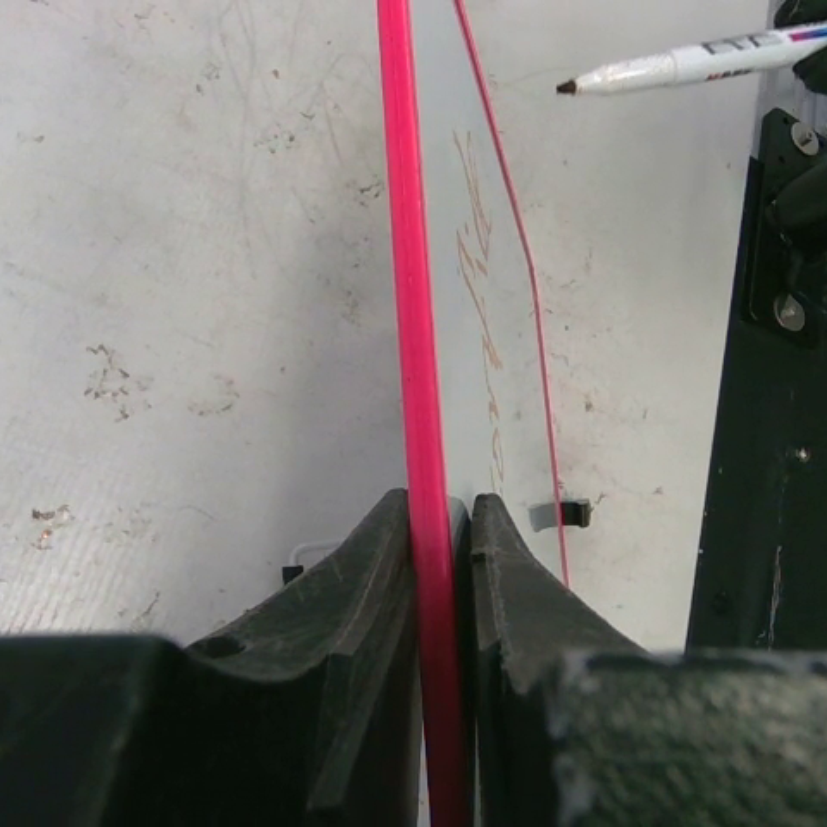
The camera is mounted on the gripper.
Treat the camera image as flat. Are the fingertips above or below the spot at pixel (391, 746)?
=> above
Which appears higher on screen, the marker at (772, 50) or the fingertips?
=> the marker at (772, 50)
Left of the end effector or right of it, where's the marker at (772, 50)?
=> right
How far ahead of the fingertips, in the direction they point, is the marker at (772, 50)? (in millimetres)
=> 134 mm
